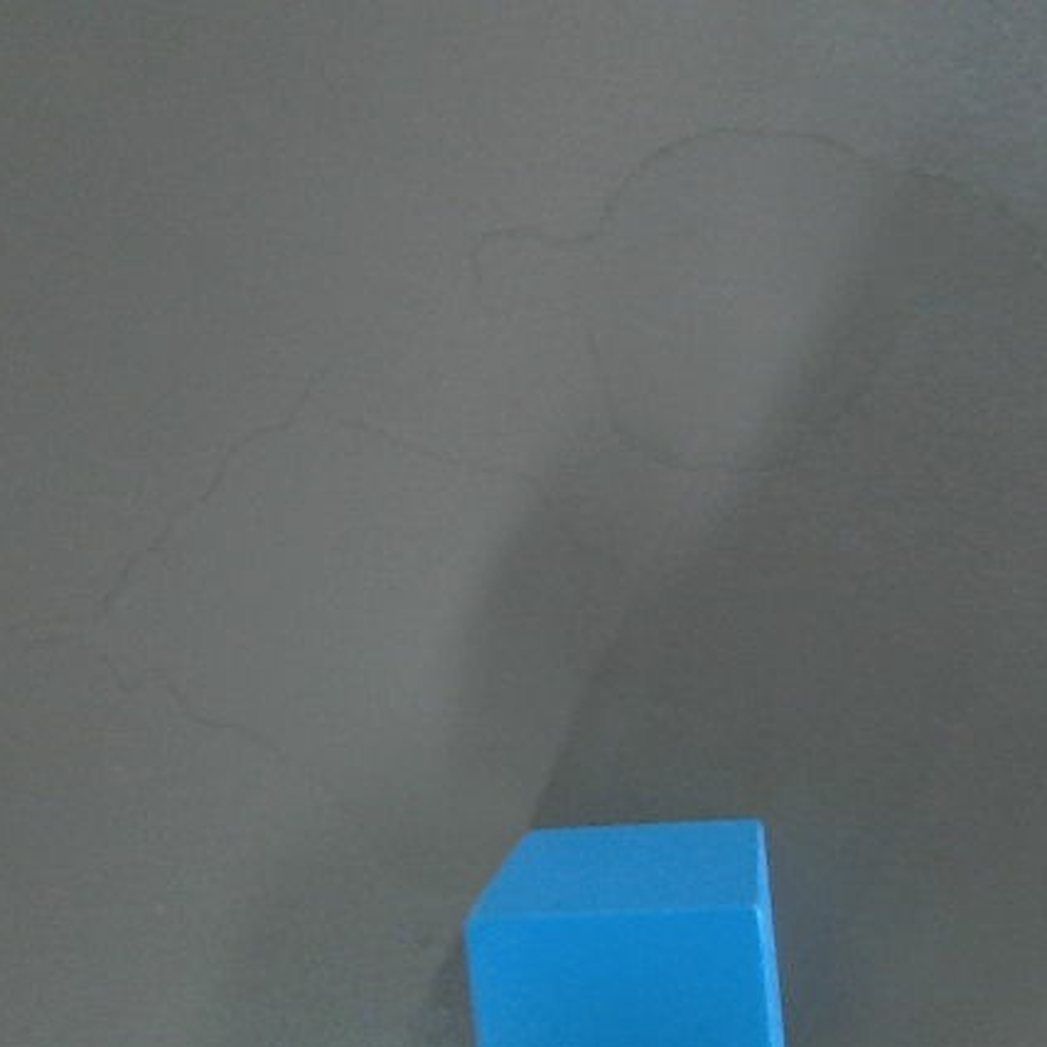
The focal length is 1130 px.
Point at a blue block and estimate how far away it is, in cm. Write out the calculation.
Pixel: (623, 957)
Opposite edges: (476, 1014), (778, 998)
Apparent size = sqrt((778 - 476)^2 + (1014 - 998)^2) = 302 px
Actual size ≈ 4.9 cm
Distance = focal length * actual size / apparent size = 1130 * 4.9 / 302 = 18.3 cm
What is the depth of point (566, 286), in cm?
22.7
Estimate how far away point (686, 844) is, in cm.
21.6
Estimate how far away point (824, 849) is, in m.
0.229
